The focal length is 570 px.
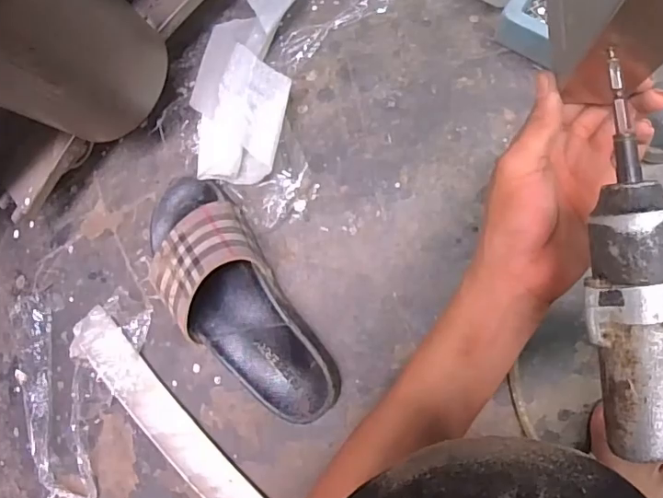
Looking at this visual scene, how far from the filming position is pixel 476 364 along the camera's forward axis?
1.019 feet

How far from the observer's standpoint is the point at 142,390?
1.853 feet

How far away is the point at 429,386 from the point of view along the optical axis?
31.5cm

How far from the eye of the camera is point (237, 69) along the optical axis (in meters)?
0.51

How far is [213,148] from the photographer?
1.754 feet

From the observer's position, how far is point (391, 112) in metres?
0.55

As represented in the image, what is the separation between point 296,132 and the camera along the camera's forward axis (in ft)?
1.83

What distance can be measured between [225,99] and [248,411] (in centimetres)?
30.1

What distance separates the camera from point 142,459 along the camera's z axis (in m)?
0.58

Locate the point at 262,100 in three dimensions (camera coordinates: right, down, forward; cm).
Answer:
(-7.0, -13.8, 51.9)

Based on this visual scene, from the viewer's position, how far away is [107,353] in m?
0.57

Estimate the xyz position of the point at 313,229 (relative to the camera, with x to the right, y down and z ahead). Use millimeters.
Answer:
(-18, -19, 552)

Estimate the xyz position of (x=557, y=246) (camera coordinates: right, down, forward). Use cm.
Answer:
(12.3, -0.3, 29.5)
